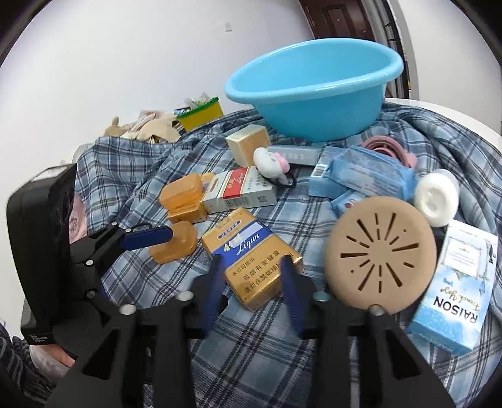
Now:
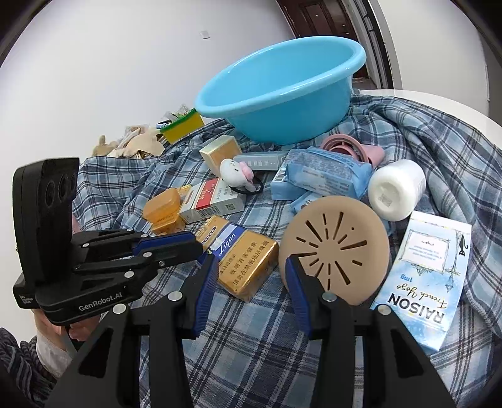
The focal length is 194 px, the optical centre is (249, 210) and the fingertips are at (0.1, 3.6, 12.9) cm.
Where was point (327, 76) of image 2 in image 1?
[365, 79]
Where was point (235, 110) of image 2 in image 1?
[269, 98]
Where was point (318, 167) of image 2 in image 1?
[366, 166]
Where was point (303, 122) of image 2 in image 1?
[335, 121]
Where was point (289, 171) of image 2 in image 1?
[333, 167]
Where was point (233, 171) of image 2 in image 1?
[270, 160]
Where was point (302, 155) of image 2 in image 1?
[349, 152]
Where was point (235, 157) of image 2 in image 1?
[268, 147]
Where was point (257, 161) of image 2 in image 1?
[292, 153]
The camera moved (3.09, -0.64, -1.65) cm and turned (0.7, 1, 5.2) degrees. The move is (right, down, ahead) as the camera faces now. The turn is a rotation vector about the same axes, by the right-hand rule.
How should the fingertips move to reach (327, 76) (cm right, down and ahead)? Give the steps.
In image 1: (365, 79)
Lens distortion: too large to triangulate
Depth ≈ 15.7 cm
Right of the camera ≈ 8.3 cm
Down from the camera ≈ -14.3 cm
Offset = (right, down, depth) - fingertips = (8.3, -14.3, 15.7) - (0.1, 3.6, 12.9) = (8.2, -17.9, 2.8) cm
If I closed now, would that point be between the fingertips? no
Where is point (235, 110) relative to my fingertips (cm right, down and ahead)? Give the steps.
In image 1: (269, 98)
Lens distortion: too large to triangulate
Depth ≈ 20.0 cm
Right of the camera ≈ -1.6 cm
Down from the camera ≈ -11.6 cm
Offset = (right, down, depth) - fingertips = (-1.6, -11.6, 20.0) - (0.1, 3.6, 12.9) = (-1.7, -15.2, 7.1) cm
If I closed now, would that point be between the fingertips? no
